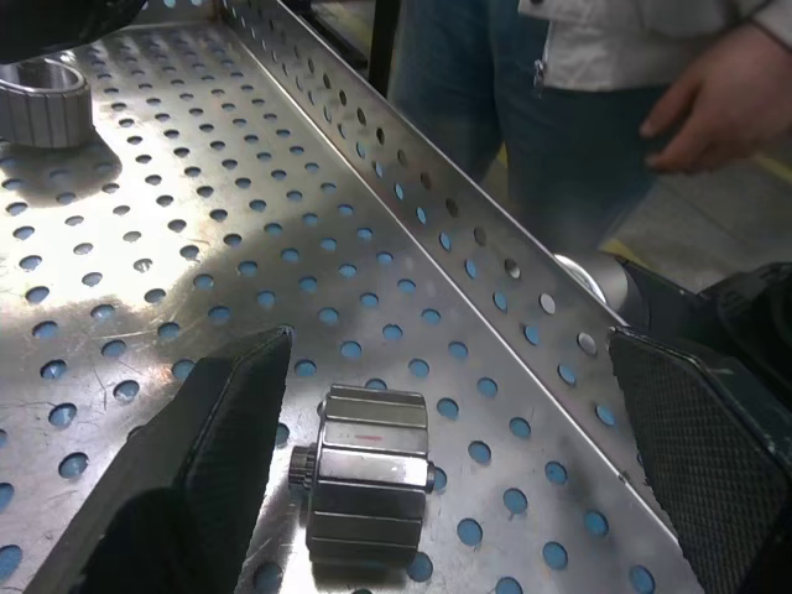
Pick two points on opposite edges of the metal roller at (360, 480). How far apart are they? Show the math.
Actual span: about 3.9 cm
Endpoints: (357, 564), (365, 389)
Apparent span = sqrt((365 - 357)^2 + (564 - 389)^2) = 175 px
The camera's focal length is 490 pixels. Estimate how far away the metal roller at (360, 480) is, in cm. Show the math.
Distance from the camera = focal length * actual span / apparent span = 490 * 3.9 / 175 = 10.9 cm
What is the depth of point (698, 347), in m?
0.082
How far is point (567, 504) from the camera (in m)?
0.127
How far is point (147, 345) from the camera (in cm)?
13.9
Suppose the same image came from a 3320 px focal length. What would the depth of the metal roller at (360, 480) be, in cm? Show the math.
Distance from the camera = focal length * actual span / apparent span = 3320 * 3.9 / 175 = 74.0 cm
